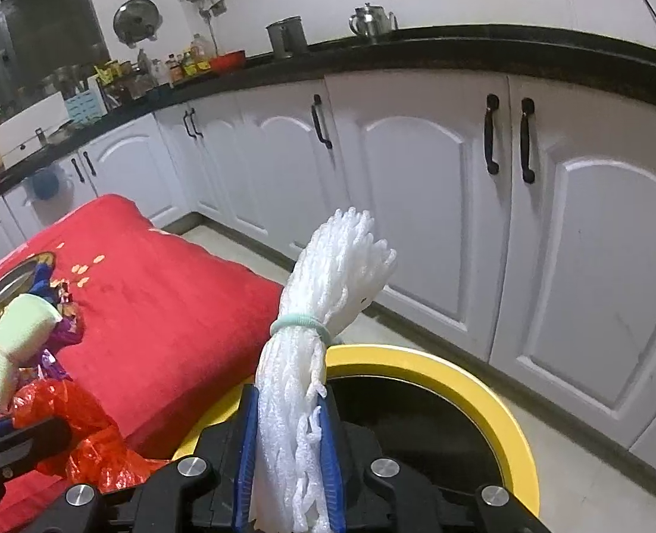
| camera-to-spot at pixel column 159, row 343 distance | 279 mm |
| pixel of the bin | column 447, row 422 |
